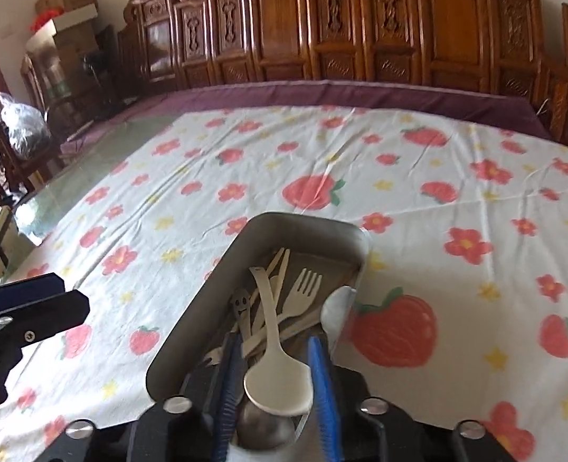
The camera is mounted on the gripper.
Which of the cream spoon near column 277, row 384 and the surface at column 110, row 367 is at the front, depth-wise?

The cream spoon near column 277, row 384

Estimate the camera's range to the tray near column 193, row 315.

25.2 centimeters

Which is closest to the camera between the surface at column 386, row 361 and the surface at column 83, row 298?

The surface at column 83, row 298

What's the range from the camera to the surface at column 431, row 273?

30.0 centimeters

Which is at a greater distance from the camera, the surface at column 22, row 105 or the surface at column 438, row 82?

The surface at column 22, row 105

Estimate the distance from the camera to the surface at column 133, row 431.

6.2 centimeters

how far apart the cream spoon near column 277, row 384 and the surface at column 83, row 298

14.5 centimeters

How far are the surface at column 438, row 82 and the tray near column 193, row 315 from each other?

119.1 centimeters

